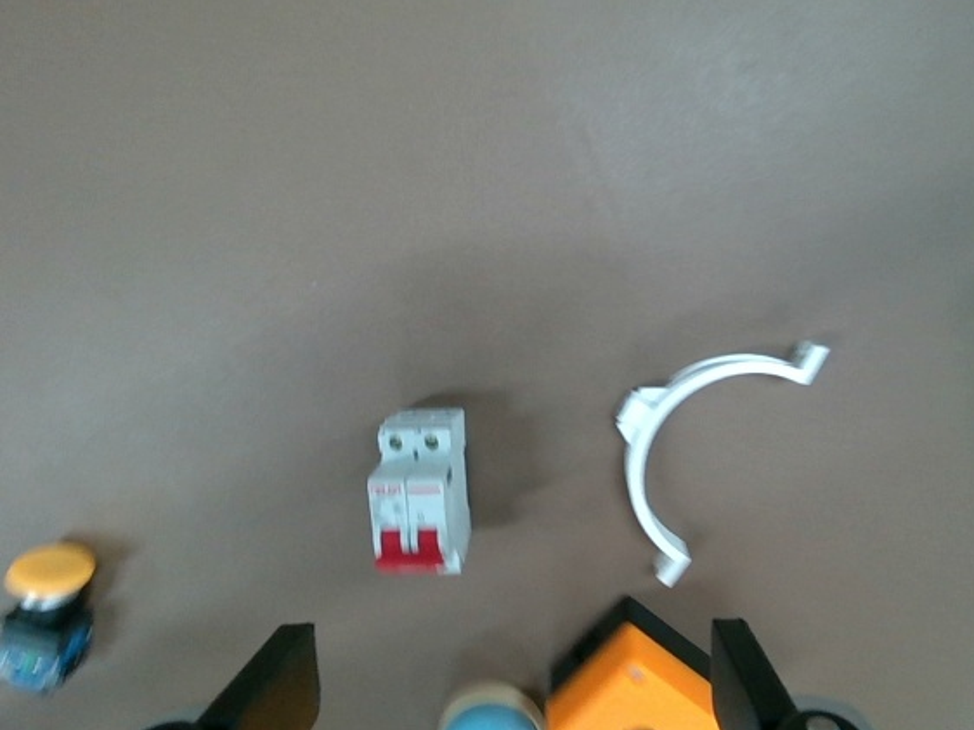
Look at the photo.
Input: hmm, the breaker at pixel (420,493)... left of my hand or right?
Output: left
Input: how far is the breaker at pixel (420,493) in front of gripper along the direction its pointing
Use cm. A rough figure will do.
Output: 15
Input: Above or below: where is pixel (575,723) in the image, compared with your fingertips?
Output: below
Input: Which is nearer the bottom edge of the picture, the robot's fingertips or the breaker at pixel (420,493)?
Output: the robot's fingertips
